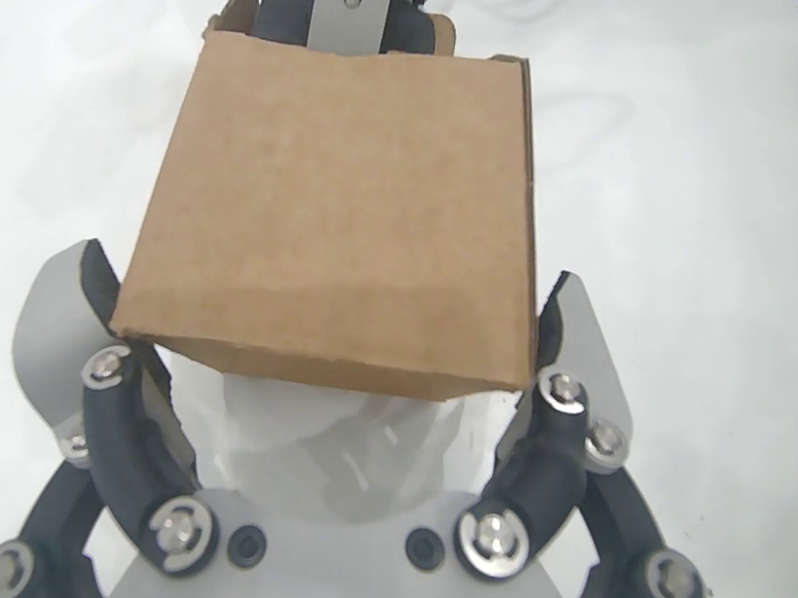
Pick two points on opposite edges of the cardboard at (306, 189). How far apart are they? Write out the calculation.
True size ≈ 8.2 cm
Edges: (163, 160), (532, 235)
Apparent size = √((532 − 163)² + (235 − 160)²) = 377 px
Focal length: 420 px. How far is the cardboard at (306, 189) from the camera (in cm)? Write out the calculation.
Depth = focal length × true size ÷ apparent size = 420 × 8.2 ÷ 377 = 9.1 cm
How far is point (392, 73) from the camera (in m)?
0.105
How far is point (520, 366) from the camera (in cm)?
8.0
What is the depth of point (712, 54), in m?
0.211
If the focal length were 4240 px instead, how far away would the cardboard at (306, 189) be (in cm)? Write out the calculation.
Depth = focal length × true size ÷ apparent size = 4240 × 8.2 ÷ 377 = 92.2 cm
